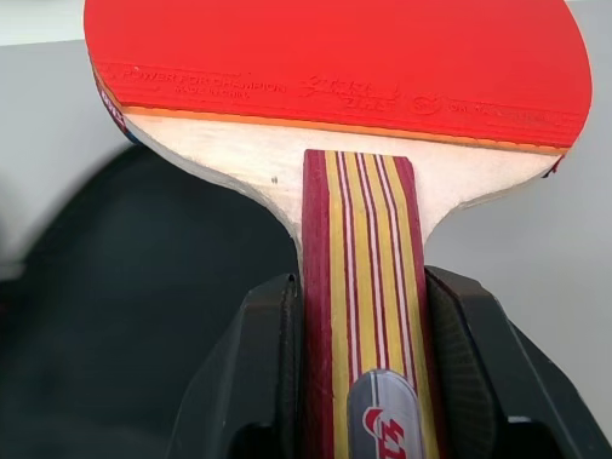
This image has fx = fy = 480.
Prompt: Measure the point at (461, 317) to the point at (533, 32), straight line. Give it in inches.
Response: Roughly 4.4 inches.

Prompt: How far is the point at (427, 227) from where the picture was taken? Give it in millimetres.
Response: Roughly 112 millimetres.

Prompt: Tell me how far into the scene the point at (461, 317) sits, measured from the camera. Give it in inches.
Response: Roughly 2.8 inches.

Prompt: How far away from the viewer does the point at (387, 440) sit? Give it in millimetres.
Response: Roughly 70 millimetres.

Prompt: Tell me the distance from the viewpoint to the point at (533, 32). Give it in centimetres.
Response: Roughly 14.3 centimetres.

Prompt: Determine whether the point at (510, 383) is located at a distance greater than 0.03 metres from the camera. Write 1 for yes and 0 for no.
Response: 1

